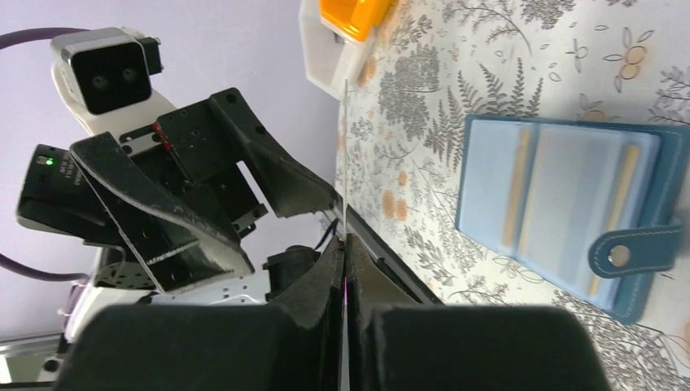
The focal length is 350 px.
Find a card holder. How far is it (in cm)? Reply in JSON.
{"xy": [571, 183], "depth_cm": 20.4}
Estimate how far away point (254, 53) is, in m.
0.679
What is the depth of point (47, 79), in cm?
58.9
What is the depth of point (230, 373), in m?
0.030
